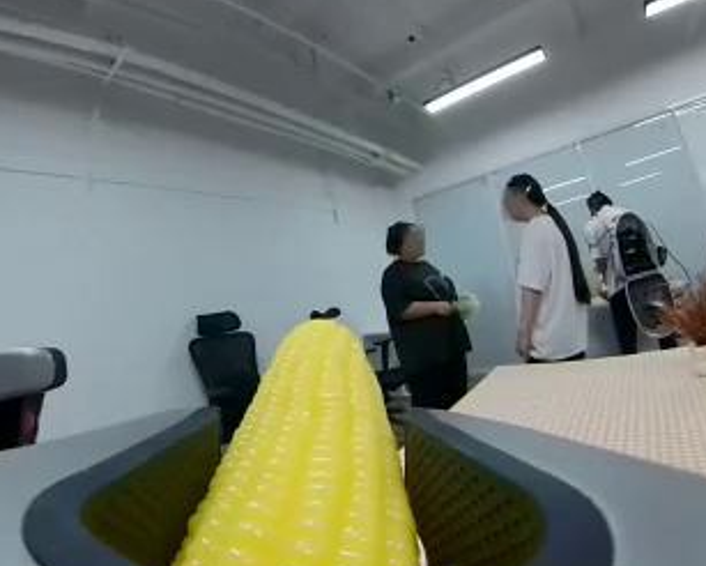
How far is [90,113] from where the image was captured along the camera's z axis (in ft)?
6.00

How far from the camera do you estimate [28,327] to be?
1481mm

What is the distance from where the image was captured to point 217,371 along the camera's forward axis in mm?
2212

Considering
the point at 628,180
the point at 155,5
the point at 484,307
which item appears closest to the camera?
the point at 155,5

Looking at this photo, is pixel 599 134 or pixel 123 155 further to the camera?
pixel 599 134

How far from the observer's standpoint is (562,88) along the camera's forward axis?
10.913 feet

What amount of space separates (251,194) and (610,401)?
9.173ft

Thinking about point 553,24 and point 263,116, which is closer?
point 263,116

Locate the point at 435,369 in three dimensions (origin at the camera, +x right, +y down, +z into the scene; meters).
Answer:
(0.511, 0.535, 2.149)

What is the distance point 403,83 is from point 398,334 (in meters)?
3.19

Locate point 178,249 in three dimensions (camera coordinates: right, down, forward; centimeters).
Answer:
(-124.2, -21.6, 227.8)

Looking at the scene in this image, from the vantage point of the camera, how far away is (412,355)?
7.092 ft

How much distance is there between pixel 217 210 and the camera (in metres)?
2.58

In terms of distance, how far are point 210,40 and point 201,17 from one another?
10.38 inches

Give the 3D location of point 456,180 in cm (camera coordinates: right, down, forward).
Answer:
(133.4, -126.9, 423.6)

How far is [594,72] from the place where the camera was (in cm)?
307.1

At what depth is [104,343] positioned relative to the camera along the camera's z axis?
1.81 metres

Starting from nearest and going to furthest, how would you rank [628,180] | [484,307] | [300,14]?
[300,14] < [628,180] < [484,307]

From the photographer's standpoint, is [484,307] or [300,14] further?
[484,307]

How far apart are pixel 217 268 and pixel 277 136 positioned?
5.080ft

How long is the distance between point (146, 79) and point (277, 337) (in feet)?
7.17

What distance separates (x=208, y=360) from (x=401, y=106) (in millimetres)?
3920

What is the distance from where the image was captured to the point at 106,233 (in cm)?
189.3
